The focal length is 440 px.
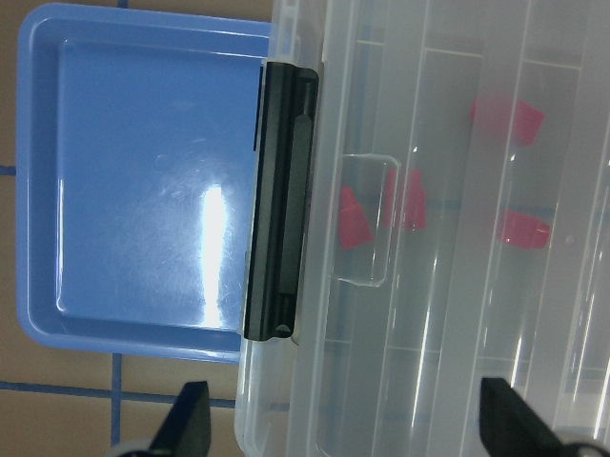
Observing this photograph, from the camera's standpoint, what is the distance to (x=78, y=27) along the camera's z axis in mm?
412

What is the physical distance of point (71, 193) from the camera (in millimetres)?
450

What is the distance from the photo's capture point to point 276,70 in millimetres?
265

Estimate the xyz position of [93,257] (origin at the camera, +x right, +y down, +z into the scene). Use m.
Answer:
(-0.222, 0.028, 0.460)

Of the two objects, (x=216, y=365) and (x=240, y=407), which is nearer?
(x=240, y=407)

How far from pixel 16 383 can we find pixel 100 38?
0.378 meters

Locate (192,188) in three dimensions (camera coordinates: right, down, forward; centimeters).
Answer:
(-11.7, -4.2, 44.9)

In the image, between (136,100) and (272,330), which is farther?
(136,100)

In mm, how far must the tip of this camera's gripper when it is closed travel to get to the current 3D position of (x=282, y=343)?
171

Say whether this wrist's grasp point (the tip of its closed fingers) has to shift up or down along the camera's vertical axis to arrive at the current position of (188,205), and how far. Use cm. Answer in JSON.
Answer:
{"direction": "up", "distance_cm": 8.3}

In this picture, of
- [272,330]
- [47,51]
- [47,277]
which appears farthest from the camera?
[47,277]

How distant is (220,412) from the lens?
486mm

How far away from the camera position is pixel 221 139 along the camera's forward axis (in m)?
0.442

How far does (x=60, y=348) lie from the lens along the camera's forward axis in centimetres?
47.6

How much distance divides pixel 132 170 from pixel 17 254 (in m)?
0.138

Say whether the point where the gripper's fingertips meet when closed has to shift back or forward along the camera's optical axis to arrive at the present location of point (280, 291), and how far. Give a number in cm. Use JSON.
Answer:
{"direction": "forward", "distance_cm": 13.0}

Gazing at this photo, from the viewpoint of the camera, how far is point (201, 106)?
438 millimetres

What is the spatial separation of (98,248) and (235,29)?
258 millimetres

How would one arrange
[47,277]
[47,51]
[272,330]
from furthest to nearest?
1. [47,277]
2. [47,51]
3. [272,330]

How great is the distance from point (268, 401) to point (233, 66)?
30.9cm

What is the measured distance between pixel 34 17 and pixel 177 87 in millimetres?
137

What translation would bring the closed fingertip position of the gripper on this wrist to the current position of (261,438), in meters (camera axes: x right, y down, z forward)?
(-0.046, 0.093, 0.159)

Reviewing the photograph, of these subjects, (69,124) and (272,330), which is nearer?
(272,330)

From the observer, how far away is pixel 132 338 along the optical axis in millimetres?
454

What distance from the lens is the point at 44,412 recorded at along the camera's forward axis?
48.9 centimetres

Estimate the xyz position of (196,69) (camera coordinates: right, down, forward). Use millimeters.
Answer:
(-108, -158, 433)

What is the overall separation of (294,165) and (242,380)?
150 millimetres
